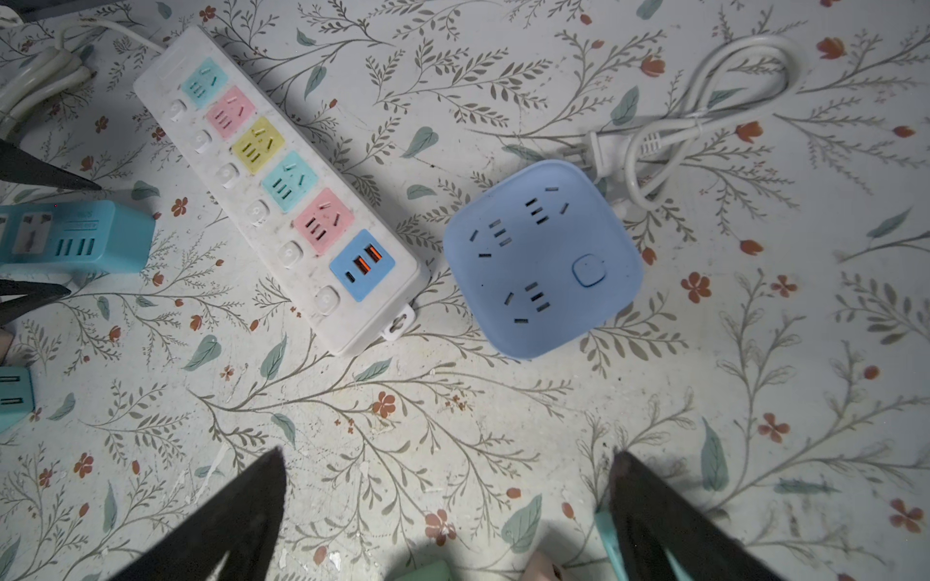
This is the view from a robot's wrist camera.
- If someone wants the gripper to touch the white power strip, which way, left or right, should they move it in the camera's view?
- Left
- From the camera's view, which side of the white power strip should I push, right or left, to slide it toward the blue square socket block at 544,257?
- Left
